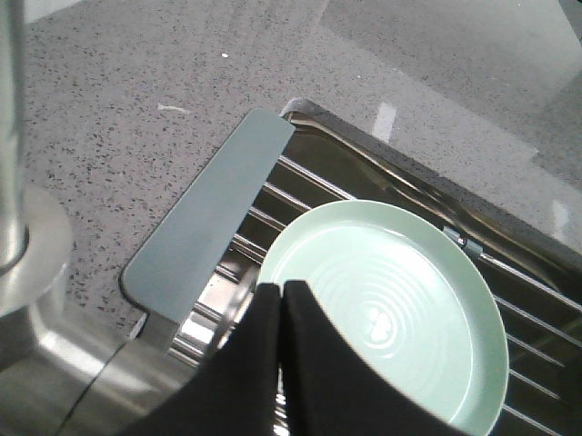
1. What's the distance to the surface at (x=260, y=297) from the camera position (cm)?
10.5 cm
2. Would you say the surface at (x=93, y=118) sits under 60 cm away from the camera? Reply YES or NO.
YES
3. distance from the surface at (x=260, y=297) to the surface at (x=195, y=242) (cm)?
15.9 cm
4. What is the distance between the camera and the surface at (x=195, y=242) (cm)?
25.8 cm
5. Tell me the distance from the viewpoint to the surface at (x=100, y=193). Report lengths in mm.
257 mm
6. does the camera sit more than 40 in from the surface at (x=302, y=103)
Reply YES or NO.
NO
